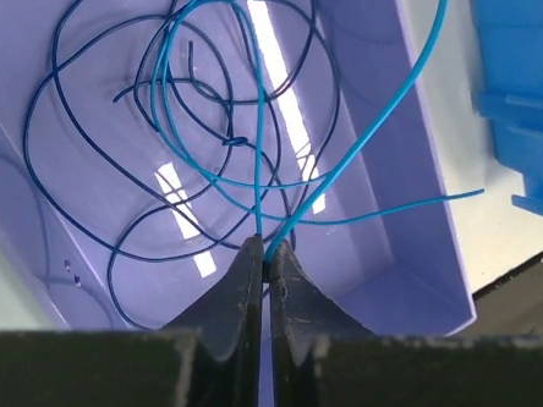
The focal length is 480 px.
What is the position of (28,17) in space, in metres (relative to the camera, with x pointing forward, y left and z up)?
(0.194, 0.100, 0.077)

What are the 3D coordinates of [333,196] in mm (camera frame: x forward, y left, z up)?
(277, -36, 4)

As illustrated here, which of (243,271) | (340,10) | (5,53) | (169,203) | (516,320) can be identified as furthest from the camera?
(516,320)

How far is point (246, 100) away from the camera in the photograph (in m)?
0.239

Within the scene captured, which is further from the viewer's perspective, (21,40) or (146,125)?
(146,125)

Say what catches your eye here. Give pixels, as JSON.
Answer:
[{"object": "light-blue cable", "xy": [362, 143]}, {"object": "blue cable", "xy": [261, 154]}]

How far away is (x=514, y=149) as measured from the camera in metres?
0.299

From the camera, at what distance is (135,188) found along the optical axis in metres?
0.233

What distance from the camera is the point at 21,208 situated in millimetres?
182

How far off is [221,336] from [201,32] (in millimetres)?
179

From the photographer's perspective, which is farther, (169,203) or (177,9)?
(169,203)

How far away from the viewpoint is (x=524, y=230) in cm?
35.5

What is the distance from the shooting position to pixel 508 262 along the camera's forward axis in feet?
1.177

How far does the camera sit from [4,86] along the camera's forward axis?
199mm

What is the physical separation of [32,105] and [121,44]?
0.047 m

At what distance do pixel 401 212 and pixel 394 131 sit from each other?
55 mm

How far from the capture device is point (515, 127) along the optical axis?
0.272 metres

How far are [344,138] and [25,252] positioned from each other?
0.172 m
